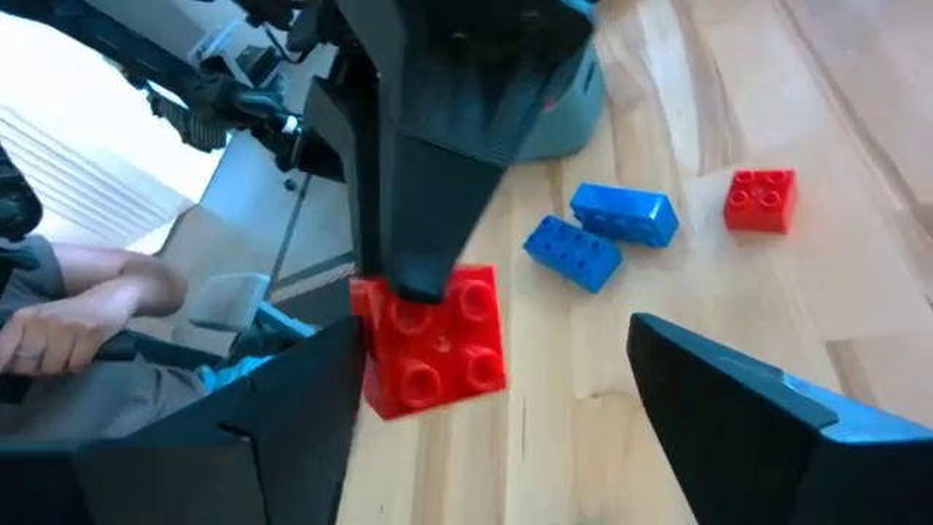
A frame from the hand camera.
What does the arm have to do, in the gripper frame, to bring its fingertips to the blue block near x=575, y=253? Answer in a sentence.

In the end effector's own frame, reaching the blue block near x=575, y=253 takes a move of 62 mm to the right, 52 mm down and 202 mm forward.

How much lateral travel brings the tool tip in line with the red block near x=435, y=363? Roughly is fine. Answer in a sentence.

For the fingers to line up with the red block near x=435, y=363, the hand should shift 17 mm to the left.

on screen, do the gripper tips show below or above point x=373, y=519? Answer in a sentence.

The gripper tips appear above point x=373, y=519 in the image.

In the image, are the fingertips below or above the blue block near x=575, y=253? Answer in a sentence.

The fingertips appear below the blue block near x=575, y=253 in the image.

